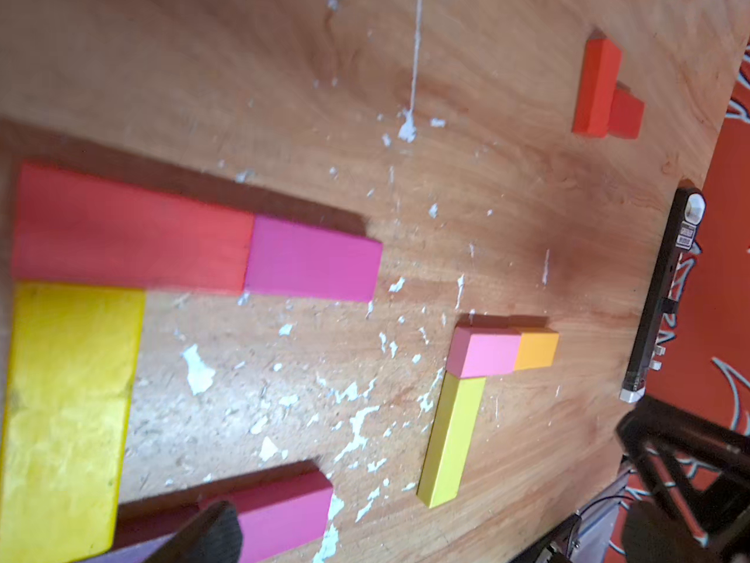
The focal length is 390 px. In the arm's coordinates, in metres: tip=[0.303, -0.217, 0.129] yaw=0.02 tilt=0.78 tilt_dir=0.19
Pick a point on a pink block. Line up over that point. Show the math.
Pink block: at (304, 261)
Where the gripper would land: (250, 356)
Offset right in the image ≈ 0.021 m
Offset up in the image ≈ 0.040 m
Image right, in the arm's axes = (cos(yaw), sin(yaw)) = (cos(0.02), sin(0.02)) = (1.000, 0.020)
Image up, in the arm's axes = (-sin(yaw), cos(yaw)) = (-0.020, 1.000)
Move = offset right × image right + offset up × image up = 0.021 × (1.000, 0.020) + 0.040 × (-0.020, 1.000) = (0.020, 0.040) m
Goal = tip + move = (0.303, -0.217) + (0.020, 0.040) = (0.323, -0.177) m
Distance to move = √(0.020² + 0.040²) = 0.045 m
Lined up to begin with (within 0.02 m)? 0.045 ≥ 0.02, so no
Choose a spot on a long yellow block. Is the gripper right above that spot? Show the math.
Long yellow block: at (78, 327)
Where the gripper would land: (250, 356)
Offset right in the image ≈ -0.050 m
Offset up in the image ≈ 0.033 m
Image right, in the arm's axes = (cos(yaw), sin(yaw)) = (cos(0.02), sin(0.02)) = (1.000, 0.020)
Image up, in the arm's axes = (-sin(yaw), cos(yaw)) = (-0.020, 1.000)
Move = offset right × image right + offset up × image up = -0.050 × (1.000, 0.020) + 0.033 × (-0.020, 1.000) = (-0.051, 0.032) m
Goal = tip + move = (0.303, -0.217) + (-0.051, 0.032) = (0.252, -0.185) m
Distance to move = √((-0.051)² + 0.032²) = 0.060 m
Lined up (within 0.02 m)? 0.060 ≥ 0.02, so no
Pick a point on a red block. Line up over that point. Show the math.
Red block: at (97, 231)
Where the gripper would land: (250, 356)
Offset right in the image ≈ -0.040 m
Offset up in the image ≈ 0.059 m
Image right, in the arm's axes = (cos(yaw), sin(yaw)) = (cos(0.02), sin(0.02)) = (1.000, 0.020)
Image up, in the arm's axes = (-sin(yaw), cos(yaw)) = (-0.020, 1.000)
Move = offset right × image right + offset up × image up = -0.040 × (1.000, 0.020) + 0.059 × (-0.020, 1.000) = (-0.041, 0.058) m
Goal = tip + move = (0.303, -0.217) + (-0.041, 0.058) = (0.262, -0.159) m
Distance to move = √((-0.041)² + 0.058²) = 0.071 m
Lined up to begin with (within 0.02 m)? 0.071 ≥ 0.02, so no
